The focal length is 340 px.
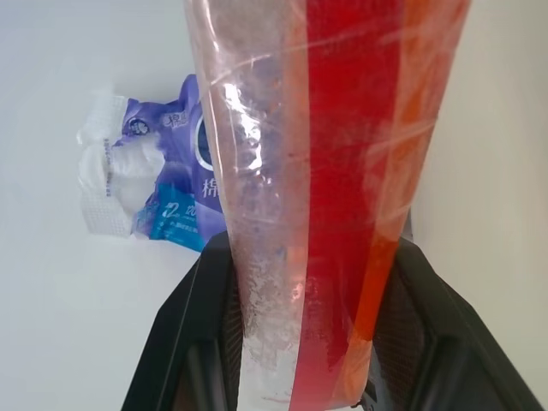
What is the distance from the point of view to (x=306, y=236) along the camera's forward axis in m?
0.062

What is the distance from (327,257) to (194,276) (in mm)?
27

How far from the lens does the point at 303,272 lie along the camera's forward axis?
66 mm

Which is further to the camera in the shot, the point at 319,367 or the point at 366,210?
the point at 319,367

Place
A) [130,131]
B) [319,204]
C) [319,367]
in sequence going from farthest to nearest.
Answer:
1. [130,131]
2. [319,367]
3. [319,204]

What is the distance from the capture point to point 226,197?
0.219ft

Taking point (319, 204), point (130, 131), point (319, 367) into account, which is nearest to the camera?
point (319, 204)

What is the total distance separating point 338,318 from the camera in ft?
0.234

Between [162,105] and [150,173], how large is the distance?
0.100m

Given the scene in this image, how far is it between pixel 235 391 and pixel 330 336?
0.023 m

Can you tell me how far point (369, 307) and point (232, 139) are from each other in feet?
0.148

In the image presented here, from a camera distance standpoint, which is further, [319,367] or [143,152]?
[143,152]

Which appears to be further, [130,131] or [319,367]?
[130,131]

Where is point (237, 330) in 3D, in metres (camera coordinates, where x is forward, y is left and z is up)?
(0.073, 0.008, -0.027)

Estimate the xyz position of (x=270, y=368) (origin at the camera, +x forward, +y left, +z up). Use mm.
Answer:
(83, 1, -40)

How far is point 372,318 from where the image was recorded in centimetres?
7.4

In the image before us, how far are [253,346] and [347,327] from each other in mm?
24

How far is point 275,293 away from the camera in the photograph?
70 millimetres

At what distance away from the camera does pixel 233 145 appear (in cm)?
6.2

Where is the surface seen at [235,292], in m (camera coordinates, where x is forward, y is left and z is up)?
(0.070, 0.008, -0.018)

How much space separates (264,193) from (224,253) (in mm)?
21

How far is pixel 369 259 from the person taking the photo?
6.6cm

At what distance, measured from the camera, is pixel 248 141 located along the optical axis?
61 millimetres
